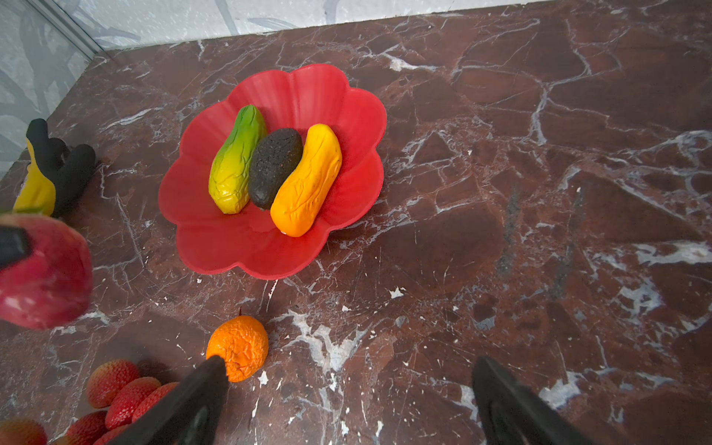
Input: With the gripper at the image centre, which of its sides is more likely to bump the green-yellow fruit at (228, 181), left or right?
a. right b. left
Output: b
Input: To blur out the green-yellow fruit at (228, 181) for privacy, which half of the image should I blur, left or right?
a. left b. right
Output: a
